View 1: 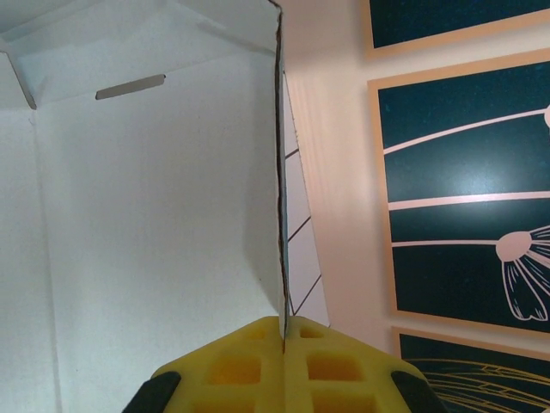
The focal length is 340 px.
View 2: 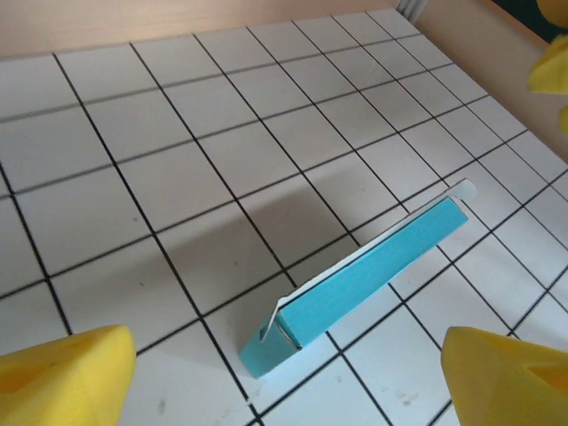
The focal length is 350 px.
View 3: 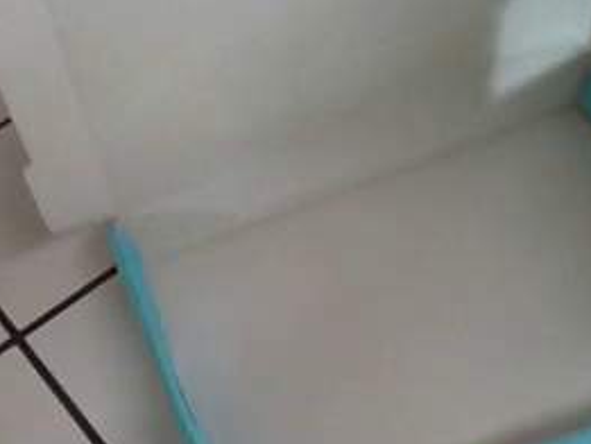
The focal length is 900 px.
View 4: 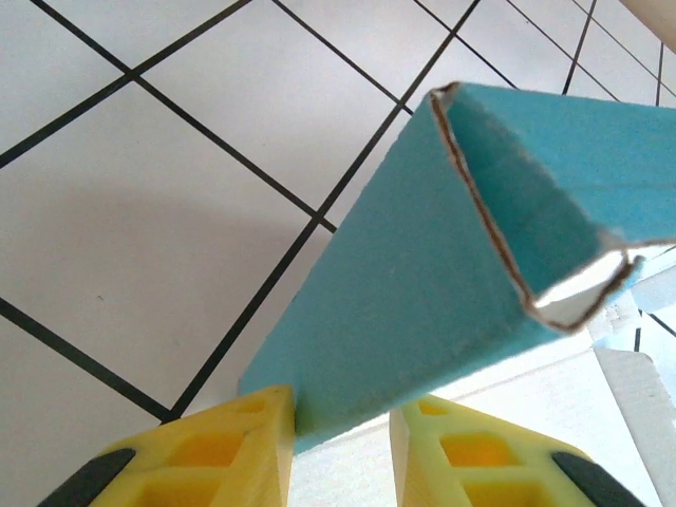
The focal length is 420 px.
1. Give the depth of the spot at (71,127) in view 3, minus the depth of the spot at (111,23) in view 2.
-18.3 centimeters
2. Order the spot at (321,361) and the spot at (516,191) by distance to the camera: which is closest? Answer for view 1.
The spot at (321,361)
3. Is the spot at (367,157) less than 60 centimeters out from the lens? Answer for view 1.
Yes
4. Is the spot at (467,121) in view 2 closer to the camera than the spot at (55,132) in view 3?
No
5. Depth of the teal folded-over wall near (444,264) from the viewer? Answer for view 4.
4.9 centimeters
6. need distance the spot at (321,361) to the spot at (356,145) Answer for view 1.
37.8 centimeters
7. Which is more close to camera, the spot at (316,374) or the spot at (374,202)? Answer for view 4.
The spot at (374,202)
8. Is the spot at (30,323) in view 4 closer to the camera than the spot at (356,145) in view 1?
Yes
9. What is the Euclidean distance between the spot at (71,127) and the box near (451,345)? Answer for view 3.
15.0 centimeters
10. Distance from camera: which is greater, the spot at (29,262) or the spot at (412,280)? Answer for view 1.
The spot at (412,280)
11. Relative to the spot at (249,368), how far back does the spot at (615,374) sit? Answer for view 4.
9.0 centimeters
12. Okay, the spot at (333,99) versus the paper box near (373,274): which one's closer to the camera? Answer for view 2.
The paper box near (373,274)
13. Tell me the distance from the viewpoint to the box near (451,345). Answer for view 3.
32.0 centimeters
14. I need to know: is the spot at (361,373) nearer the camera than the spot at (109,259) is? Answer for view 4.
Yes
